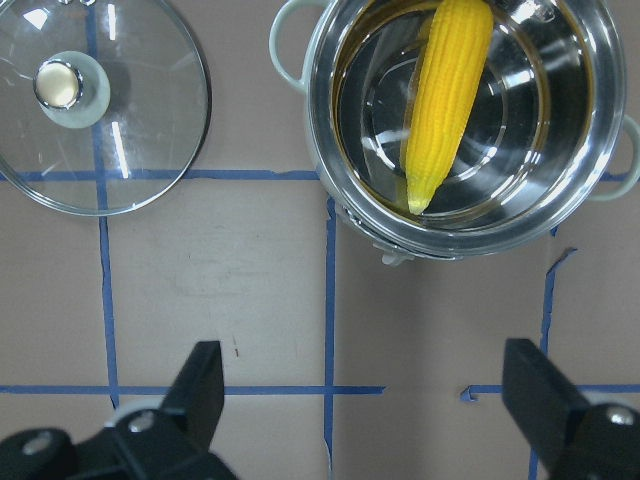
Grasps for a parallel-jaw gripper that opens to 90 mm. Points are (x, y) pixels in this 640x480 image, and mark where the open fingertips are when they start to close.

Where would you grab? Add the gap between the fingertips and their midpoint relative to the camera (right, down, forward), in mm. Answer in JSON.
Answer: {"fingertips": [[37, 106], [120, 89]], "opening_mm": 80, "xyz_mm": [-231, -130, 433]}

